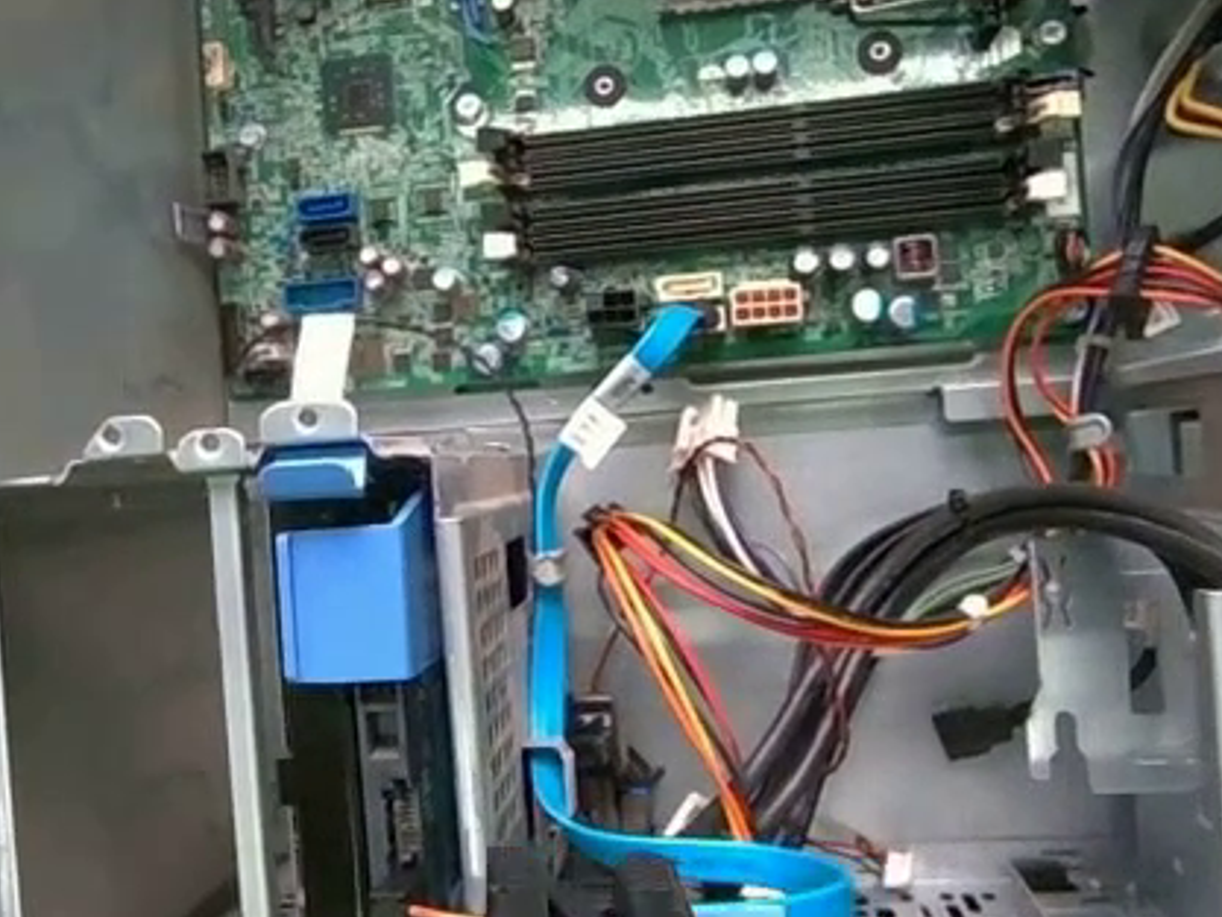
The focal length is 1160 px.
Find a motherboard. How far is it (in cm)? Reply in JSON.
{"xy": [599, 30], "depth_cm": 32.4}
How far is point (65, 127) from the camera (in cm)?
27.8
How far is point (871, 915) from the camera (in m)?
0.305
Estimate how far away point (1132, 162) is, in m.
0.292
